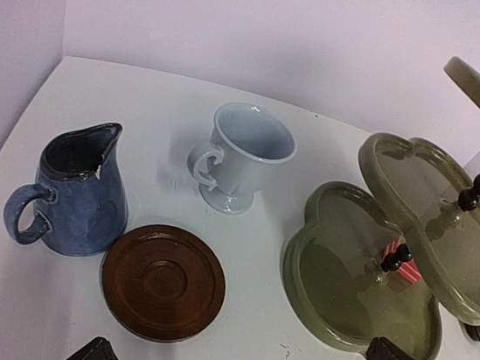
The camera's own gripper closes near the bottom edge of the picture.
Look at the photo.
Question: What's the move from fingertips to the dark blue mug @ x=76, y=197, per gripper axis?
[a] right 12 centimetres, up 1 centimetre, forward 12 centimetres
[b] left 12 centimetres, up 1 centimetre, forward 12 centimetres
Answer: b

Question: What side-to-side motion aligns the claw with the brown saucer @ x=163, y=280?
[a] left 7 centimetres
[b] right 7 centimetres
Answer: a

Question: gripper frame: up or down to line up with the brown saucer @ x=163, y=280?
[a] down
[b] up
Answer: a

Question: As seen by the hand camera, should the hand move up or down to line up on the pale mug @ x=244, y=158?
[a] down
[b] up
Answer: b

